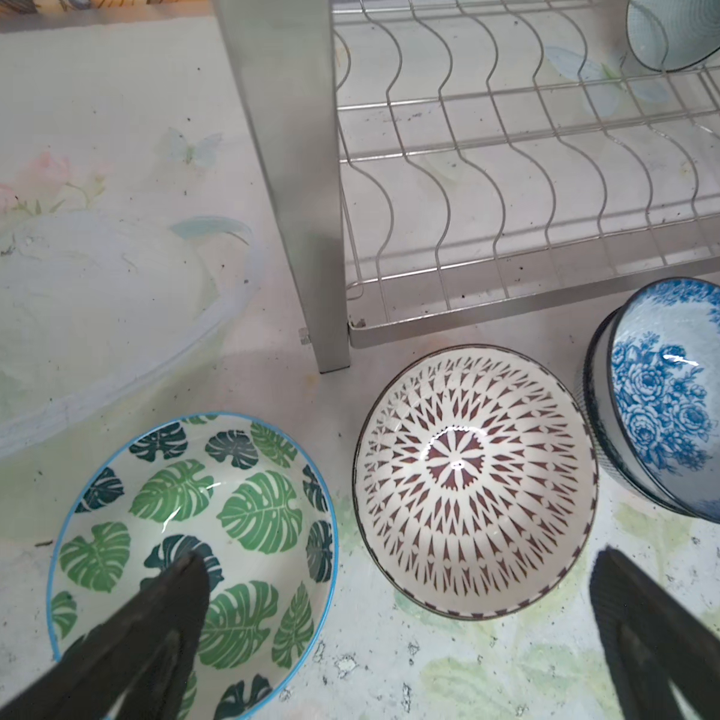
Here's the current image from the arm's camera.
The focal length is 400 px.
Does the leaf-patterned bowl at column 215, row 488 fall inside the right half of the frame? no
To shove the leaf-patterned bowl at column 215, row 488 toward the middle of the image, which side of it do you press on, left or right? left
